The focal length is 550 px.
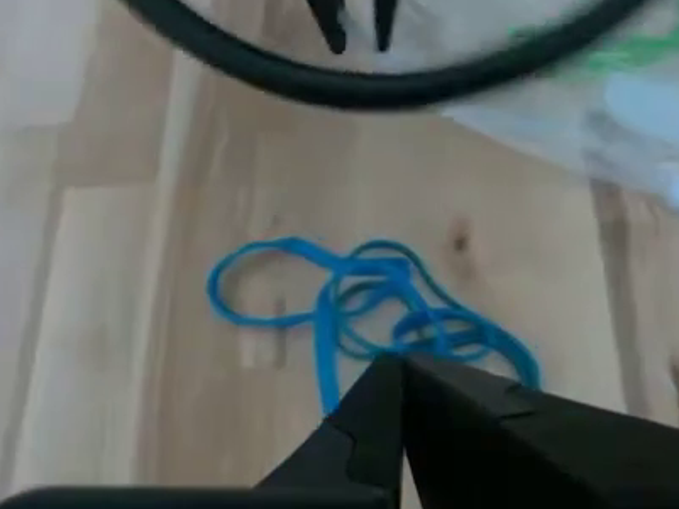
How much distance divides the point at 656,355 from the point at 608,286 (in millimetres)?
28

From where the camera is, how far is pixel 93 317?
0.727ft

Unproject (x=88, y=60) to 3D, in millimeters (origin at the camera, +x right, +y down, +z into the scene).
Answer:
(-123, -95, 274)

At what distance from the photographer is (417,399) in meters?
0.084

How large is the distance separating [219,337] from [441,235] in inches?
3.67

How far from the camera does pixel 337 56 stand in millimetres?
249

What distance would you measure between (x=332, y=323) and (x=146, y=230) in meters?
0.092

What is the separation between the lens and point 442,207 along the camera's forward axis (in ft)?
0.700

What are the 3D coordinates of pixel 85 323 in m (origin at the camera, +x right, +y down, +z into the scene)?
(-0.103, 0.028, 0.221)

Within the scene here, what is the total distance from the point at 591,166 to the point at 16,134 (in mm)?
258

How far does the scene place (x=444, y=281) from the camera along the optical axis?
203 millimetres

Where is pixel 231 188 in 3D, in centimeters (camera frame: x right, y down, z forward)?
(-4.5, -2.8, 23.3)

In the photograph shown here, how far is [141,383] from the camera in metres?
0.208

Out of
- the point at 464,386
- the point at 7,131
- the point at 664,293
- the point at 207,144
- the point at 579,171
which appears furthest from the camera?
the point at 7,131

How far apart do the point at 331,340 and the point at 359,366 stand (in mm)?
14

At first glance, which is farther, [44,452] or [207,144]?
[207,144]

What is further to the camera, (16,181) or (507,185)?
(16,181)

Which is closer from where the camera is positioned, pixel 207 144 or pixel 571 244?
pixel 571 244

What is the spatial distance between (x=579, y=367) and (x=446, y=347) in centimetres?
4.5

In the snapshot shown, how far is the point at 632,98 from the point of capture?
216 millimetres

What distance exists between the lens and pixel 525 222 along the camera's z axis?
205 millimetres

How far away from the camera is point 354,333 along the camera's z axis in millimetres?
200

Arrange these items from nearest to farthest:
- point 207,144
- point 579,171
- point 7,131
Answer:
point 579,171, point 207,144, point 7,131
